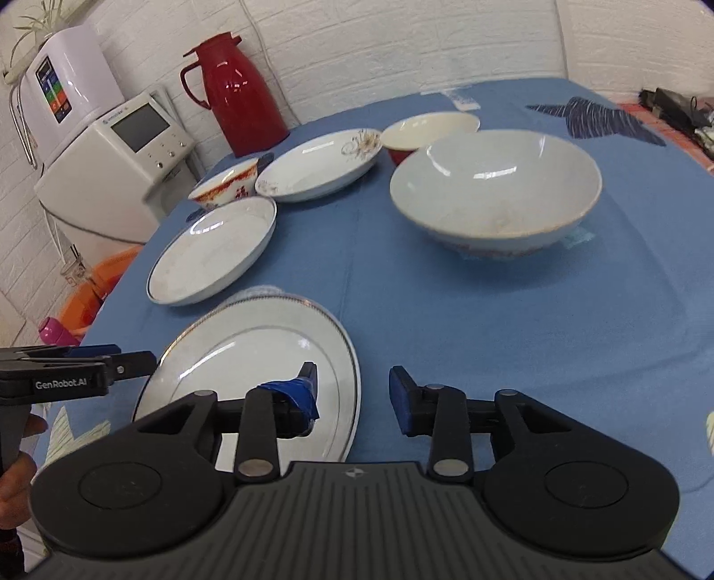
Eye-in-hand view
How far off is the gold-rimmed plate @ (250, 353) from whoever took this picture? Use mm. Return JSON. -> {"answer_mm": 221}
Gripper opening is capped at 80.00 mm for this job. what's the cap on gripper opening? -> The gripper opening is capped at 80.00 mm.
Pixel (404, 39) and pixel (596, 106): which of them is farther from the lens? Return JSON. -> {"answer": "pixel (404, 39)"}
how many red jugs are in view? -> Just one
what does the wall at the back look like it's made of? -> White-painted brick
Less than 300 millimeters from the camera: is that where pixel (201, 332) is? Return JSON. -> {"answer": true}
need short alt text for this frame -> Gripper over a blue-covered table with dishes
Give me the range from the camera to pixel (121, 101). Use mm. Return JSON. -> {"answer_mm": 570}
